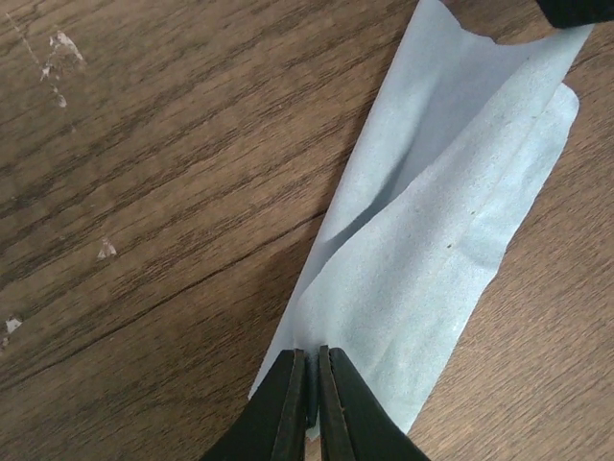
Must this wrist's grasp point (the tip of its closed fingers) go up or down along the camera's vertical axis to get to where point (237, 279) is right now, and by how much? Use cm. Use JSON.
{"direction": "up", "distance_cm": 2.1}

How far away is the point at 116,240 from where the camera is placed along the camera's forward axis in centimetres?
11.2

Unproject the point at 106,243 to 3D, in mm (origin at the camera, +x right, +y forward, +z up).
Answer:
(-61, 112, -3)

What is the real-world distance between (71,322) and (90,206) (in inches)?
1.37

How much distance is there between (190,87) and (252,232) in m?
0.050

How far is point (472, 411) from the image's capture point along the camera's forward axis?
0.119m

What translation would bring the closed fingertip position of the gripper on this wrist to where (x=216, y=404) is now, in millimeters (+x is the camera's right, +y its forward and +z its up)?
(-29, 17, -16)

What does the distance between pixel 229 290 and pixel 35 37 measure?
9.7 cm

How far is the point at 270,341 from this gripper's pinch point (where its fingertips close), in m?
0.024

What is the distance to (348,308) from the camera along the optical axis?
10.8cm

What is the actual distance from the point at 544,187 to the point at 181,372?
5.16 inches

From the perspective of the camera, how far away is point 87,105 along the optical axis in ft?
0.374

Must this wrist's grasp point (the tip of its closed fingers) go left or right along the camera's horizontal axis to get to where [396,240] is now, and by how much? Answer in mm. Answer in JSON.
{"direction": "right", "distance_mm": 25}

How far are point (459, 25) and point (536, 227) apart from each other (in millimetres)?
73

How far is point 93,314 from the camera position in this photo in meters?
0.110

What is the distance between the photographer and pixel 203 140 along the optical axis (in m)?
0.116

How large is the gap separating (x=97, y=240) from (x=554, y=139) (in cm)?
14.9

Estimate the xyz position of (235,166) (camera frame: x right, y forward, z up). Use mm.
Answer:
(-23, 117, 21)

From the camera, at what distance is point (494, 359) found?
121mm

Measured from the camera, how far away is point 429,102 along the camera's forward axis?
0.122 meters

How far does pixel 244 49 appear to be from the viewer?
11.9 centimetres

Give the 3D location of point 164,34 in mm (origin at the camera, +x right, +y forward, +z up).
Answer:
(-46, 117, 63)
